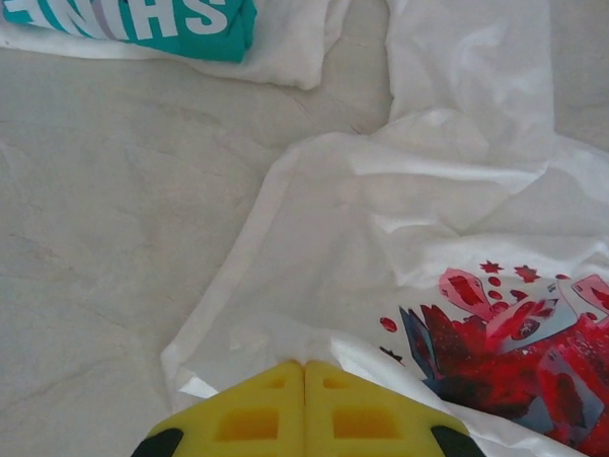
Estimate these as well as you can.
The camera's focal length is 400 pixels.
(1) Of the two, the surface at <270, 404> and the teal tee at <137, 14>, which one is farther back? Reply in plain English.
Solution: Between the teal tee at <137, 14> and the surface at <270, 404>, the one that lies farther from the camera is the teal tee at <137, 14>.
